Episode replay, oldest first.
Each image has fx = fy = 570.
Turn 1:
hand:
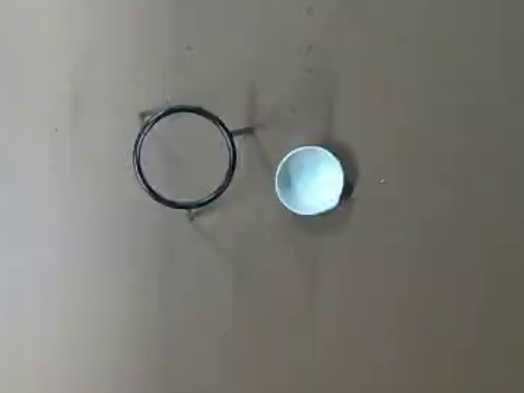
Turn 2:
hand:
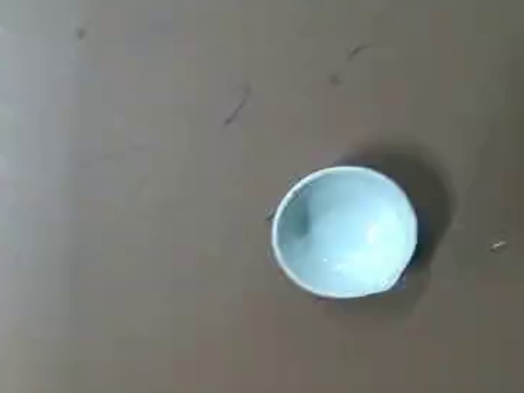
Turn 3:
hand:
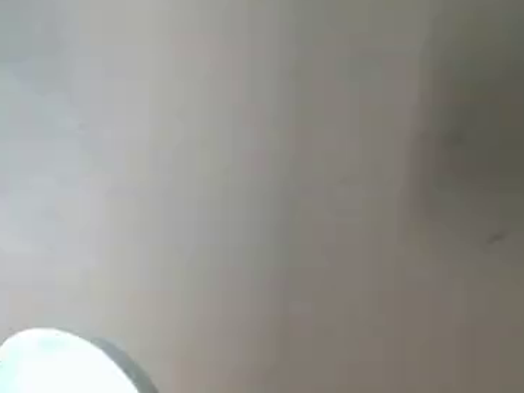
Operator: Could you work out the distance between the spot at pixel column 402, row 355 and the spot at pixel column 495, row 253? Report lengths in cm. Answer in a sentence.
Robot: In the real scene, the spot at pixel column 402, row 355 and the spot at pixel column 495, row 253 are separated by 7.4 cm, point to point.
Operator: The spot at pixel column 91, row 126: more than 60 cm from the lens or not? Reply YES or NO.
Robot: NO
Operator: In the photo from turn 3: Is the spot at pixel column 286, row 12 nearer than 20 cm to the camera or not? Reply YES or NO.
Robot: NO
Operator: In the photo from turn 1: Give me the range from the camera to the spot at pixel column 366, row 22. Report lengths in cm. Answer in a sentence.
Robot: The depth of the spot at pixel column 366, row 22 is 57.4 cm.
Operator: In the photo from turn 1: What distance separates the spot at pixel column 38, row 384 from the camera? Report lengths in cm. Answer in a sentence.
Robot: In camera coordinates, the spot at pixel column 38, row 384 has a depth of 58.4 cm.
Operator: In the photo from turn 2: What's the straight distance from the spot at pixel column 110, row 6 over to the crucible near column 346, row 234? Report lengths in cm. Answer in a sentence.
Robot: The real-world distance between the spot at pixel column 110, row 6 and the crucible near column 346, row 234 is approximately 16.0 cm.
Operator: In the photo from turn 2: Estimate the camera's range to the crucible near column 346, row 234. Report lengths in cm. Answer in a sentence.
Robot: The estimated depth of the crucible near column 346, row 234 from the camera is 28.8 cm.
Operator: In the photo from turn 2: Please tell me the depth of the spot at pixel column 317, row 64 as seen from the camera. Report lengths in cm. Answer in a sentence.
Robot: From where the picture was taken, the spot at pixel column 317, row 64 is about 27.4 cm away.
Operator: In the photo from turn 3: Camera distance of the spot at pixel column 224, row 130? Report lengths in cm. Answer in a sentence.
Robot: The distance between the lens and the spot at pixel column 224, row 130 is 29.4 cm.
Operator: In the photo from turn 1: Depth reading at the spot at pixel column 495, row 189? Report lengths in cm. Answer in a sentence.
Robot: The depth of the spot at pixel column 495, row 189 is 59.9 cm.
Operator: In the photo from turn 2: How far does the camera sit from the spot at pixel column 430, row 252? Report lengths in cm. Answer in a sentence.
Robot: Seen from the camera, the spot at pixel column 430, row 252 lies at a depth of 29.6 cm.
